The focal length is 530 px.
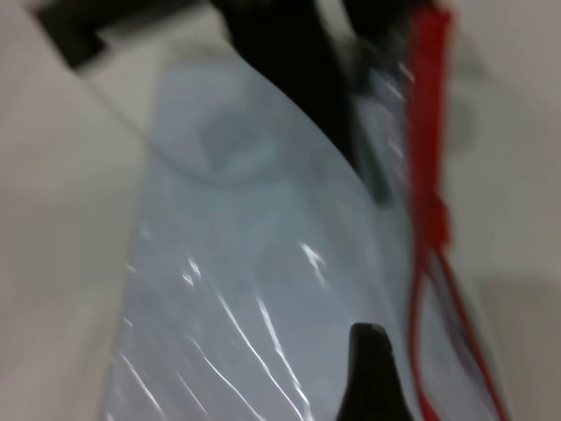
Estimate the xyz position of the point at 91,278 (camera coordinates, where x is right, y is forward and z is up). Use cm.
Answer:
(-10.8, 31.4, -3.7)

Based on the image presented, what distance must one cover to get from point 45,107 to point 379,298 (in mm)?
235

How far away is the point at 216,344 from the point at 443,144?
0.537ft

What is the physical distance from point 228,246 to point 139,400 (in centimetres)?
9.6

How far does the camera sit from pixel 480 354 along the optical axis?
265mm

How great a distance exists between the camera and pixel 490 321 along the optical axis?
0.267 m

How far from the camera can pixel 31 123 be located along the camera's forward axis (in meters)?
0.338

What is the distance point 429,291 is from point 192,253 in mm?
130

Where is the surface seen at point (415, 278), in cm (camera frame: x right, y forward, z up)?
(7.2, 27.8, -3.3)

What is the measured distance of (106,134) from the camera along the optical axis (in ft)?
1.073

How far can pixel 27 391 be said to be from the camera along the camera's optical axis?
0.308 m

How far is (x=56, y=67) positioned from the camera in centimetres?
34.1

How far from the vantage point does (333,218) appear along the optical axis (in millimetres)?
292

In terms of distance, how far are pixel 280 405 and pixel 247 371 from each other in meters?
0.024

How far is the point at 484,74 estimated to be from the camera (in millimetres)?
292

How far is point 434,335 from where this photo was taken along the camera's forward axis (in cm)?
27.0

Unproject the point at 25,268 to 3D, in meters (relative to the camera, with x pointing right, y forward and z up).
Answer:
(-0.150, 0.322, -0.032)

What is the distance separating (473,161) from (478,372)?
10.8 centimetres
